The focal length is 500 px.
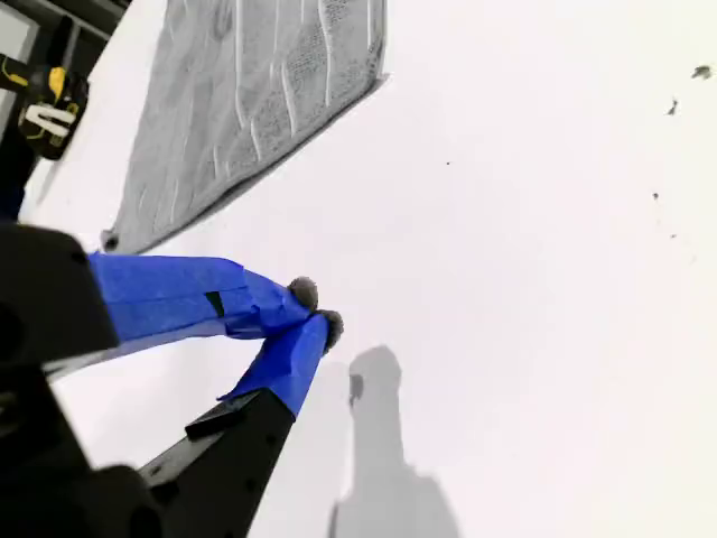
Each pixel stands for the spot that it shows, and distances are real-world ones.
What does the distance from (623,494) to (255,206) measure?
0.17m

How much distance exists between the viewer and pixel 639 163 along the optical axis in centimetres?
10.8

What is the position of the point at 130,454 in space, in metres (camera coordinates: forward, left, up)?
(0.253, 0.115, -0.092)

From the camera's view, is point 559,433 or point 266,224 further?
point 266,224

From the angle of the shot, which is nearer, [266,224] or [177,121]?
[266,224]

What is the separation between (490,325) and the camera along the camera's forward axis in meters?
0.12

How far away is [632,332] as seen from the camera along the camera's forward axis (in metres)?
0.10

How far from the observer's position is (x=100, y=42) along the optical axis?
1021mm

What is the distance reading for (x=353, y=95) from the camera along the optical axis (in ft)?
0.61

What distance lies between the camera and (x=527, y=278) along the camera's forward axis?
12.0 cm

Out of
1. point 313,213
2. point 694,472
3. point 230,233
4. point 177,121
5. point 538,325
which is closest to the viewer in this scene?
point 694,472

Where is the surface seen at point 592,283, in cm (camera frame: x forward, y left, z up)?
(10.9, -4.9, -0.3)

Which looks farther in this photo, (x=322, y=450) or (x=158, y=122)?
(x=158, y=122)

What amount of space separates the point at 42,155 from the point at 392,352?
23.32 inches

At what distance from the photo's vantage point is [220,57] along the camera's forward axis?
28.6 cm

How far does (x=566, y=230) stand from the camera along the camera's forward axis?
0.12 m

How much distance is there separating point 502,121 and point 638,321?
2.53 inches

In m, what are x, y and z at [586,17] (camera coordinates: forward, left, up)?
(0.127, -0.056, 0.063)

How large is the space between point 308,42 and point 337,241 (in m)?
0.10

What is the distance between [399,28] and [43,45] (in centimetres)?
113.2

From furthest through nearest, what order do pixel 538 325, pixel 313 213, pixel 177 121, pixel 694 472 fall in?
pixel 177 121 → pixel 313 213 → pixel 538 325 → pixel 694 472

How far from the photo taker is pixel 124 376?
0.926 ft

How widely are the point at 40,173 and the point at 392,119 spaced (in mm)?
656
